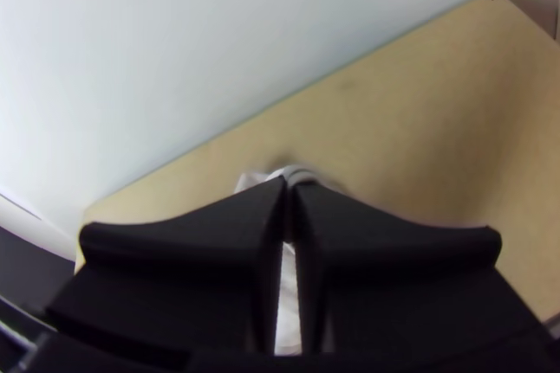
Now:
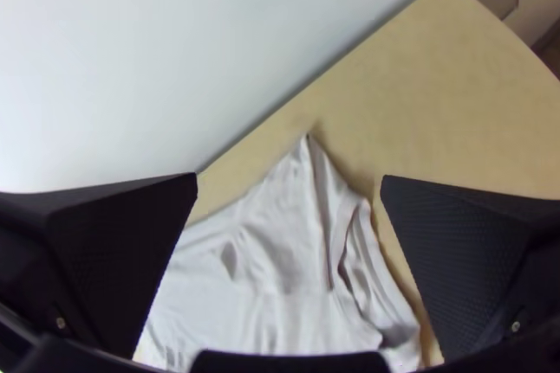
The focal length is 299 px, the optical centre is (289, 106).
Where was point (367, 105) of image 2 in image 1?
[417, 75]
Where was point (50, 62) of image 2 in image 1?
out of view
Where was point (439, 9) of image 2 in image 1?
[487, 11]
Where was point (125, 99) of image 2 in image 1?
[198, 24]
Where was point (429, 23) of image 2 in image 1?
[477, 20]
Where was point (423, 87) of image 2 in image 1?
[467, 66]
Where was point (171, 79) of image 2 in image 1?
[246, 16]
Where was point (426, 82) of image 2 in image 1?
[470, 62]
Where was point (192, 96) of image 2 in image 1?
[258, 40]
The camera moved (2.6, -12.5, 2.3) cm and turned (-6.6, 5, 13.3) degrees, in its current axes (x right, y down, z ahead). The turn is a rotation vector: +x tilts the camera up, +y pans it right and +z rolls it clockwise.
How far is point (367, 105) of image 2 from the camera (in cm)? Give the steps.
Same point in image 1: (417, 75)
Lens distortion: too large to triangulate
Depth by eye ≈ 38.0 cm
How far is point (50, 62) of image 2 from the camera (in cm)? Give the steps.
Same point in image 1: out of view, so can't triangulate
Depth by eye ≈ 28.4 cm
